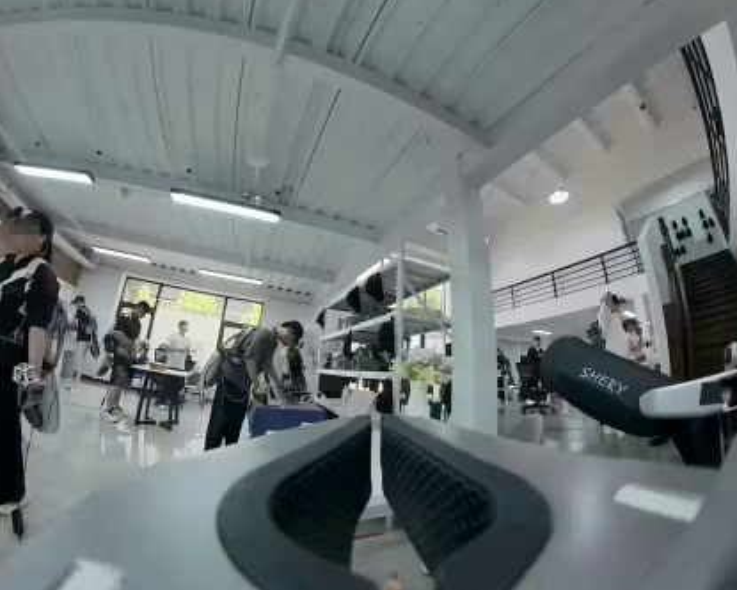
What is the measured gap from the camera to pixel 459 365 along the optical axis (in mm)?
1869

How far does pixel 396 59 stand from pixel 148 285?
5682mm

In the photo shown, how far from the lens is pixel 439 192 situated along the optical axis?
8.492 ft

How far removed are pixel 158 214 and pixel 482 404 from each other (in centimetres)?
487.0

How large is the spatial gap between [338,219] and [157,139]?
93.53 inches

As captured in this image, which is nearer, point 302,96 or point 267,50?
point 267,50

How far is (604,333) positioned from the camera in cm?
278.5

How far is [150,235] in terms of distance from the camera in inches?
161.26

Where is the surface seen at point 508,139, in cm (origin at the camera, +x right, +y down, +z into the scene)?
(113.0, -125.8, 181.3)

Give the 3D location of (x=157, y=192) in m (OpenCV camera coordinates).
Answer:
(-2.585, -1.222, 2.664)

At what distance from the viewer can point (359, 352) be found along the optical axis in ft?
9.169

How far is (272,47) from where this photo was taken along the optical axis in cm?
126.3

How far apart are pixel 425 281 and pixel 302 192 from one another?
1.821 meters

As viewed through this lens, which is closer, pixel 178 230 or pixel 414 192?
pixel 414 192

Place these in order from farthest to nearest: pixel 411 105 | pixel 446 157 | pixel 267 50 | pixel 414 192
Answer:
pixel 414 192
pixel 446 157
pixel 411 105
pixel 267 50

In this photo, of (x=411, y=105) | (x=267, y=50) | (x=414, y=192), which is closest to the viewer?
(x=267, y=50)

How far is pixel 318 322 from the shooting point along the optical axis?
3727mm

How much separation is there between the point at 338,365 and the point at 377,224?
1985 millimetres

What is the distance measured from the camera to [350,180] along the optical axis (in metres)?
2.828

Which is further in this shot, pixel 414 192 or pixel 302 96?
pixel 414 192

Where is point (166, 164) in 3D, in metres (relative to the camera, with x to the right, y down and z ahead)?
(-2.333, -1.475, 2.468)

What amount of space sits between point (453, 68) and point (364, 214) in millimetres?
2141

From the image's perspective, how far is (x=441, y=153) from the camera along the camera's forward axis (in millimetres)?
2354
